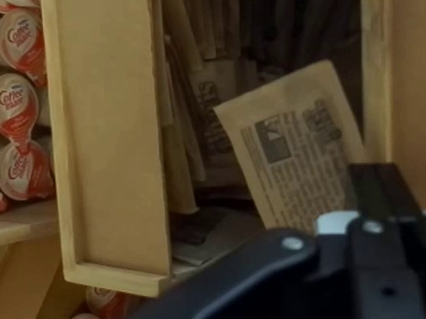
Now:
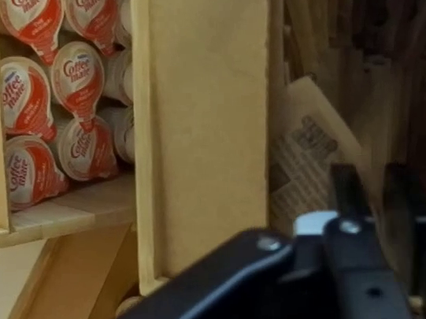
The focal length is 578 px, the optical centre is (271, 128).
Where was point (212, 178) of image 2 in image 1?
[118, 167]
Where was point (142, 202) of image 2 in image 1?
[61, 196]
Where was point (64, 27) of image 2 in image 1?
out of view
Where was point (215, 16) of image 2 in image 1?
[111, 31]
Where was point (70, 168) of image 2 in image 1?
[8, 189]
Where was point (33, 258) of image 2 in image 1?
out of view
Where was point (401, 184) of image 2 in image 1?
on the gripper
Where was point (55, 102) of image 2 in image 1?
out of view
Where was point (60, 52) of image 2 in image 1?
out of view
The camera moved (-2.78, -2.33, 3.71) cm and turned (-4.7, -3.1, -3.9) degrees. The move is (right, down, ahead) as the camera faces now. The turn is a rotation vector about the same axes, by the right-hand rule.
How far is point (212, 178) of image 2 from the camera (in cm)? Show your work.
In image 1: (118, 167)
Lens distortion: small
Corrected for the turn = (118, 167) rotated by (4.7, 3.1, 3.9) degrees = (151, 110)
Shift in y = 110 - 178 = -68 px
Pixels from centre = 110 - 128 = -18 px
Depth = (focal length * move down - pixels from centre * move ahead) / shift = (578 * (-2.33) - (-18) * 3.71) / (-68) = (-1346.74 - (-66.78)) / (-68) = -1279.96 / (-68) = 18.8 cm
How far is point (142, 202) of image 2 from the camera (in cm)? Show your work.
In image 1: (61, 196)
Lens distortion: small
Corrected for the turn = (61, 196) rotated by (4.7, 3.1, 3.9) degrees = (94, 134)
Shift in y = 134 - 202 = -68 px
Pixels from centre = 134 - 128 = 6 px
Depth = (focal length * move down - pixels from centre * move ahead) / shift = (578 * (-2.33) - 6 * 3.71) / (-68) = (-1346.74 - 22.26) / (-68) = -1369 / (-68) = 20.1 cm
